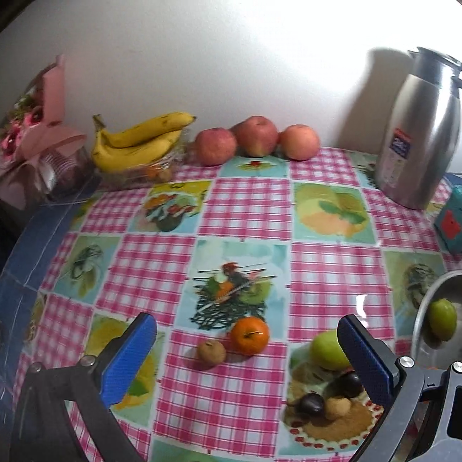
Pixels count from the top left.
the small orange fruit distance to camera - 18 centimetres
width of the small orange fruit - 4 centimetres
distance camera to the checked tablecloth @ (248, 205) - 31 centimetres
